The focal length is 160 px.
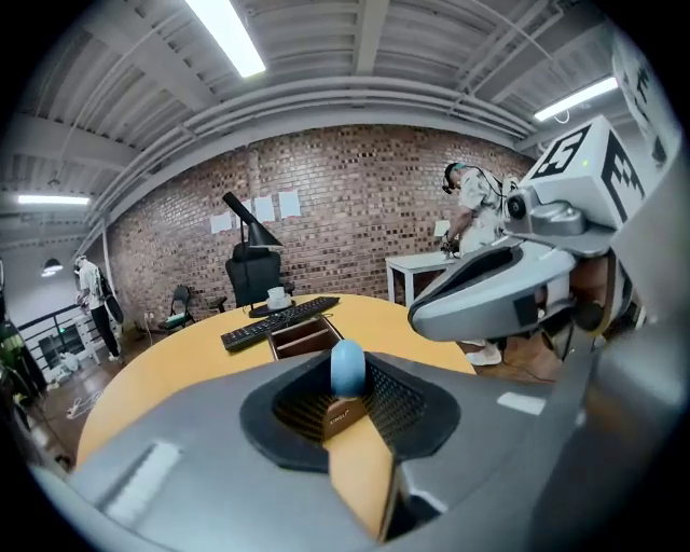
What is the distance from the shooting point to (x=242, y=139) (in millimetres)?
1452

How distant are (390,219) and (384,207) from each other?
151 mm

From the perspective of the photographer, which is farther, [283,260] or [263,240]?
[283,260]

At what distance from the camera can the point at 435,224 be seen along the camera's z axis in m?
1.78

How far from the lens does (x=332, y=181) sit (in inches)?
64.35

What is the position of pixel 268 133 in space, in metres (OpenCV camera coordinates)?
(-0.898, -1.673, 1.463)

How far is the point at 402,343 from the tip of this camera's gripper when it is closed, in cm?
30.0

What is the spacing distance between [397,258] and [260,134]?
221.3 cm

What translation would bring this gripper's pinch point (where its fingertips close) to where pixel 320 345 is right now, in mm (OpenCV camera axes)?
(-48, 68, 149)

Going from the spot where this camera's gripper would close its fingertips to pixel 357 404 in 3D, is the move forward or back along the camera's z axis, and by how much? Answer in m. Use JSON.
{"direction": "forward", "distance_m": 0.081}

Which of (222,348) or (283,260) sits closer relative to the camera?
(222,348)

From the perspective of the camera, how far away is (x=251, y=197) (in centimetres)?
161.6

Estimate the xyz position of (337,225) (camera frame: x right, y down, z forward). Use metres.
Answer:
(-0.074, -0.524, 1.724)

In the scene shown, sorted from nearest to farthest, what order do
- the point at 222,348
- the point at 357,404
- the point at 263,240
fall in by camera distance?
the point at 357,404, the point at 222,348, the point at 263,240

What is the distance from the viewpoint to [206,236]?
1.67m

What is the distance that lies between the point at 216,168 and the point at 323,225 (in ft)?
5.30

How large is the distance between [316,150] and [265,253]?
1.28 m

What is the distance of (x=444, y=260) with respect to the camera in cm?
131.2

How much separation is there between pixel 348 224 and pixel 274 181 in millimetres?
980

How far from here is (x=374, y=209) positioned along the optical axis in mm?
1713

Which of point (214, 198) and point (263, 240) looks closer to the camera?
point (263, 240)

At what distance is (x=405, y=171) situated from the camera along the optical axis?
1.65m

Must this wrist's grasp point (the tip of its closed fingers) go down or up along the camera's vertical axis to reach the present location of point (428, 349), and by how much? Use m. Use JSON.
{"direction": "down", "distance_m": 0.112}

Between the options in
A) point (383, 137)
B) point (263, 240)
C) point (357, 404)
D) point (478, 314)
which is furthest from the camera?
point (383, 137)

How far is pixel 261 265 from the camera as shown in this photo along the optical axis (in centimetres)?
144.0

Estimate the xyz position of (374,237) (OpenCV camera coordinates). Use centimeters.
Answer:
(33.3, -40.4, 176.9)

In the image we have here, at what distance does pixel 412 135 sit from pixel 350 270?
1.86 meters
